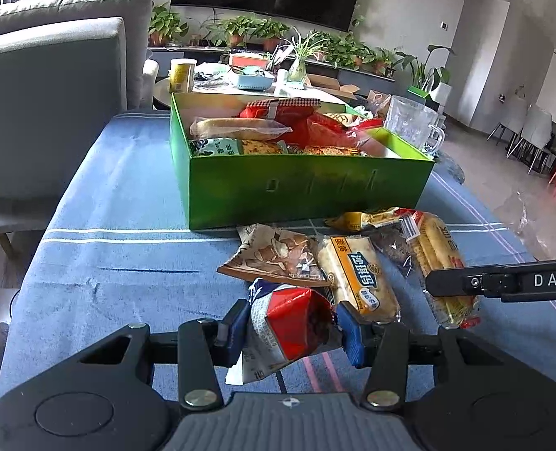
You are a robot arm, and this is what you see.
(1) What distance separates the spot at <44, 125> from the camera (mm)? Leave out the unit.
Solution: 476
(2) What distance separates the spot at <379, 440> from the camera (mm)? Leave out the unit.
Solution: 45
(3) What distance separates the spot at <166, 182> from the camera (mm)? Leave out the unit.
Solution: 311
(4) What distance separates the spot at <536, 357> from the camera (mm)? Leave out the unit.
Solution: 193
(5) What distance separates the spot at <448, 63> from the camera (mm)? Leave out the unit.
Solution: 3143
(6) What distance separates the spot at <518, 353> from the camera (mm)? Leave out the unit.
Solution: 195
